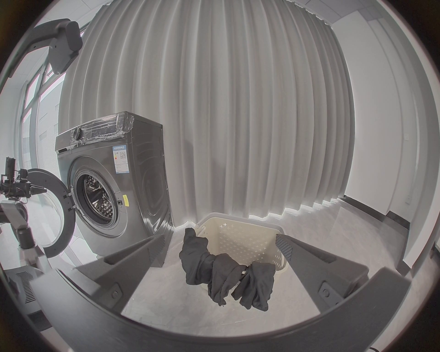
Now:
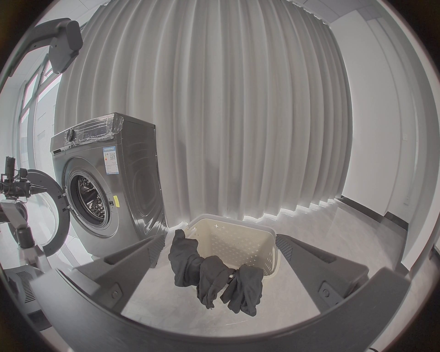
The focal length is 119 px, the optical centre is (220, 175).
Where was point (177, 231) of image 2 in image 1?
[187, 229]
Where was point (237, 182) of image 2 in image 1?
[243, 181]
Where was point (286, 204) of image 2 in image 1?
[291, 204]
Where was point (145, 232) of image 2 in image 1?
[153, 231]
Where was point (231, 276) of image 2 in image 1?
[243, 272]
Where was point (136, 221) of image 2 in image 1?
[145, 220]
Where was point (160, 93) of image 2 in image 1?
[167, 93]
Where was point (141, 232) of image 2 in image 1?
[150, 231]
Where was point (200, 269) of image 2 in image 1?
[213, 266]
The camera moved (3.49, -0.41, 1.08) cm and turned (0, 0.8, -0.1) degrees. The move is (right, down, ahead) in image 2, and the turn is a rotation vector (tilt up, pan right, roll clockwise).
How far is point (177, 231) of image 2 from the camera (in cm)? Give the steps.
In image 1: (187, 229)
Lens distortion: too large to triangulate
Estimated depth ≈ 45.9 cm
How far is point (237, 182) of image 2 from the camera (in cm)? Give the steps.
In image 1: (243, 181)
Lens distortion: small
Without the rotation = (243, 181) rotated by (0, -0.8, 0.1) degrees = (241, 181)
Disparity in x = 241 − 237 = 4 px, too small to triangulate
Estimated depth ≈ 93.3 cm
